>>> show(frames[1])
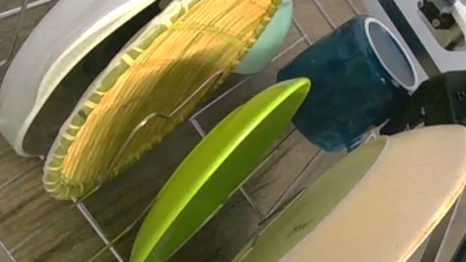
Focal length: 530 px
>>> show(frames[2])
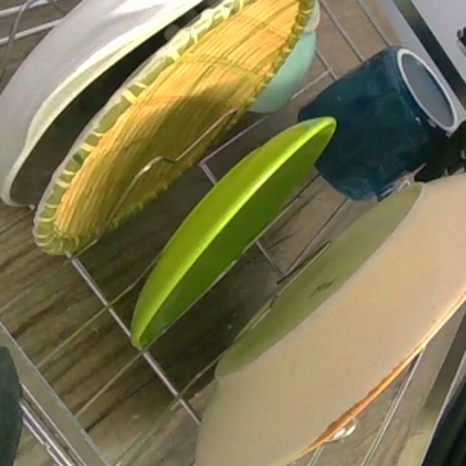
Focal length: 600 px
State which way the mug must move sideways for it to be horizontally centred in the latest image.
left

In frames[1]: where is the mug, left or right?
right

